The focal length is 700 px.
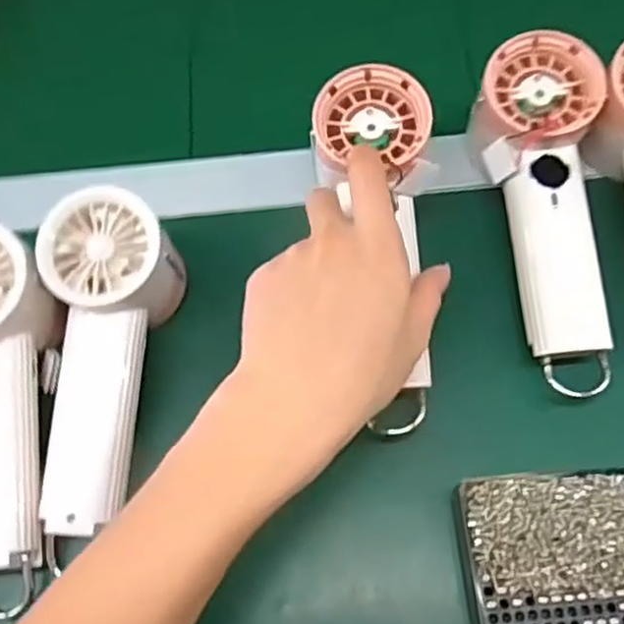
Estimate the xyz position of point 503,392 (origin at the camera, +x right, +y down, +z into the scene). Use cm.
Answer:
(10.4, 4.5, 37.9)

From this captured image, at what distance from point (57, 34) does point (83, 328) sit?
487mm

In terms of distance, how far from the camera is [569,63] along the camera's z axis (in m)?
0.40

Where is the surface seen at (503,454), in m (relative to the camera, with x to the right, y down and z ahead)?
(0.104, 0.079, 0.377)

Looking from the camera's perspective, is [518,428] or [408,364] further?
[518,428]

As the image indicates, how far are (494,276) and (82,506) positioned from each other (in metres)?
0.25

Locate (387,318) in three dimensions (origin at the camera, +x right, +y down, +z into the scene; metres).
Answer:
(0.032, 0.004, 0.294)

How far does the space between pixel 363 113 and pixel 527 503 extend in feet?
0.73

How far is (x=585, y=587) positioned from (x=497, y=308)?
0.15 meters

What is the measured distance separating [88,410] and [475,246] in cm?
22.4

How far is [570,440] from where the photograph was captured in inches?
14.51

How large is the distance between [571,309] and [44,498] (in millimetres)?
285

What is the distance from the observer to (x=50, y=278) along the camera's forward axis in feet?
1.16

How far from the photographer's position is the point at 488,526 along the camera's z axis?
321 millimetres

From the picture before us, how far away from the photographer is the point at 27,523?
0.33 m

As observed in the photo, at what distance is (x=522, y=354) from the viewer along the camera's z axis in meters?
0.38

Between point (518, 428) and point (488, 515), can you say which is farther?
point (518, 428)

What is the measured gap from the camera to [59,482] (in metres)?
0.34

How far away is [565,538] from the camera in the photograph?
317 mm

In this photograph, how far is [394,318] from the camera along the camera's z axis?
29.7 centimetres
